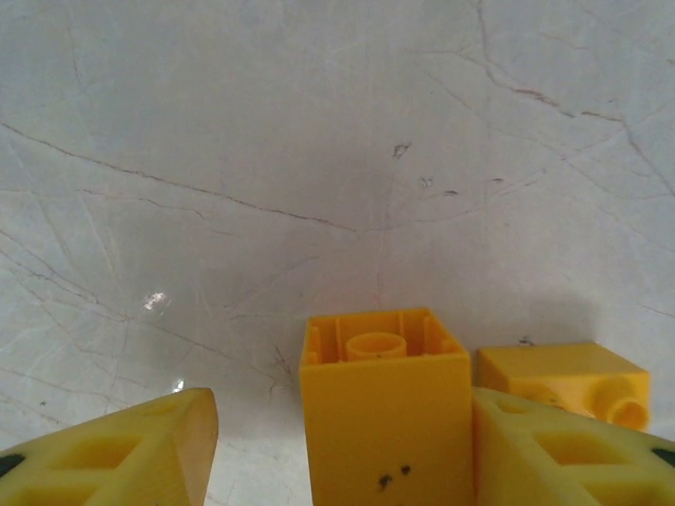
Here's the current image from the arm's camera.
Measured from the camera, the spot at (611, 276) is 11 cm away.
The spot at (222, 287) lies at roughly 11 cm from the camera.
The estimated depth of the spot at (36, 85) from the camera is 10 cm.
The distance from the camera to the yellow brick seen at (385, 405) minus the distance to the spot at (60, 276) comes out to -3 cm.
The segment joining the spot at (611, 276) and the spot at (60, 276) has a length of 14 cm.
